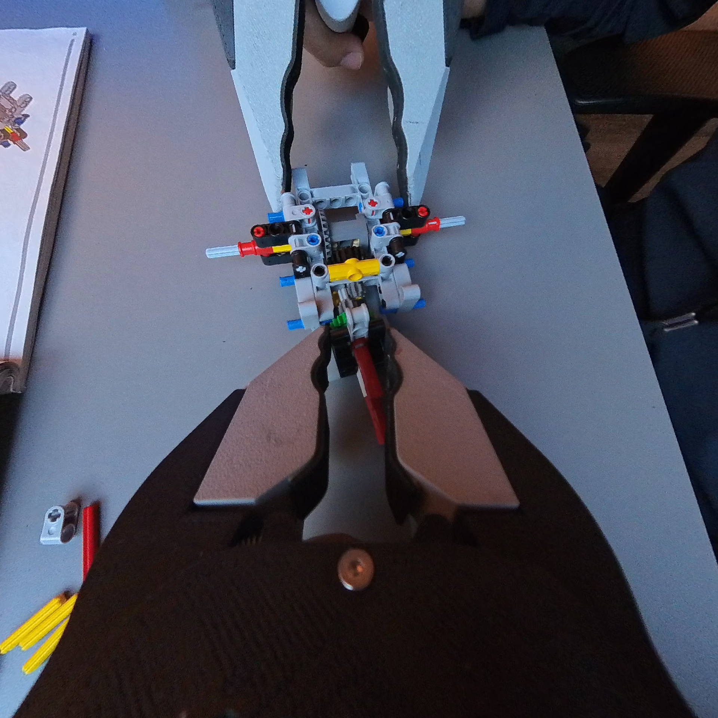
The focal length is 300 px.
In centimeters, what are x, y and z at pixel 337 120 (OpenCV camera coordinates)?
(-1.5, -16.8, 21.2)

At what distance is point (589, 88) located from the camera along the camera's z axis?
27.8 cm

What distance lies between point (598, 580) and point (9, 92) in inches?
14.86

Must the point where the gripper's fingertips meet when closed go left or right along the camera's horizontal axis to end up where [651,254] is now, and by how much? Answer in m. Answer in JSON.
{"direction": "right", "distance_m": 0.209}

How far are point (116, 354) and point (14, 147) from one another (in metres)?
0.157

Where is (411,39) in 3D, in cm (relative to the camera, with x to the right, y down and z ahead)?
(2.2, -13.5, 12.7)

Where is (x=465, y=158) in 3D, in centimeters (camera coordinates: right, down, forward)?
(7.4, -13.9, 20.8)

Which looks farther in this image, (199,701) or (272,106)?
(272,106)

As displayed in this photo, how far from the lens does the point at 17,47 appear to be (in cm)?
21.2

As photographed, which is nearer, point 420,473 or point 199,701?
point 199,701

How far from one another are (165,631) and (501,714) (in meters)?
0.046

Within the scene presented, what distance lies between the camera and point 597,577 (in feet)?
0.172

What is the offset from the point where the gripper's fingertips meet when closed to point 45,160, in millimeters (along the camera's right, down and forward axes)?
(-191, -106, 32)

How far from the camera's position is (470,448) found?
0.075 m

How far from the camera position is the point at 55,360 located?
0.152 meters

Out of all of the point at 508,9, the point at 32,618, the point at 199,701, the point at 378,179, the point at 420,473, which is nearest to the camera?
the point at 199,701

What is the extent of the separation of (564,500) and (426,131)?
0.159 m

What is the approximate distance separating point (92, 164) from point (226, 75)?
11.5cm

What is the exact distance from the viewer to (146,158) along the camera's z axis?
0.634ft

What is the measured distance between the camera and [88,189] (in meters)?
0.184

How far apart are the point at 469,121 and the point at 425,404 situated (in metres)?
0.235

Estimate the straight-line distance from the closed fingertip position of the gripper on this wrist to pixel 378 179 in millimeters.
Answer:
114

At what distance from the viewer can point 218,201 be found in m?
0.187

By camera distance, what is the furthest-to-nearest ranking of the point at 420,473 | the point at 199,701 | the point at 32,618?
1. the point at 32,618
2. the point at 420,473
3. the point at 199,701

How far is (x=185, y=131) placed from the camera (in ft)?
0.661

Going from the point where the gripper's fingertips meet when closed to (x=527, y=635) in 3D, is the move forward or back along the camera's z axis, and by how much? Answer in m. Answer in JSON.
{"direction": "back", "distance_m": 0.109}

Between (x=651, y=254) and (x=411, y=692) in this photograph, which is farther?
(x=651, y=254)
